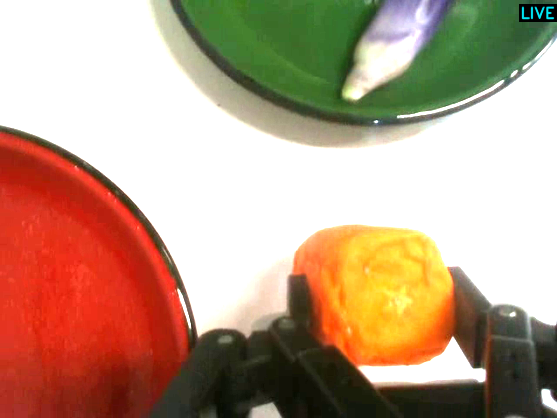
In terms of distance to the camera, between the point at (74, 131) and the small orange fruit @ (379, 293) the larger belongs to the point at (74, 131).
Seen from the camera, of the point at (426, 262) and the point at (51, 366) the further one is the point at (51, 366).
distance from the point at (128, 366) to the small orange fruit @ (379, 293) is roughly 5.9 in
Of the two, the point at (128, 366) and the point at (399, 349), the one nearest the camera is the point at (399, 349).
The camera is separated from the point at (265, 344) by 5.4 in.
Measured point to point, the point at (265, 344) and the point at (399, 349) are 1.8 in apart.
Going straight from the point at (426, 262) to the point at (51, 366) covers 7.5 in.
